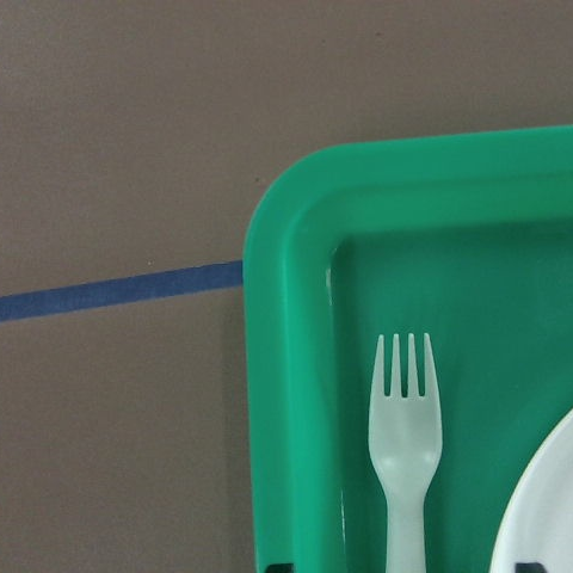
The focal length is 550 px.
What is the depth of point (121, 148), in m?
0.22
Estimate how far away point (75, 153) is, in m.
0.22
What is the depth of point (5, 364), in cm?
22.4
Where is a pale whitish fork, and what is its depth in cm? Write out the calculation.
Pixel: (400, 429)
Endpoints: (369, 453), (441, 453)
Span in the image = 441 - 369 = 72 px
Real span ~ 2.5 cm
Distance from the camera = focal length * real span / span in the image = 550 * 2.5 / 72 = 19.1 cm
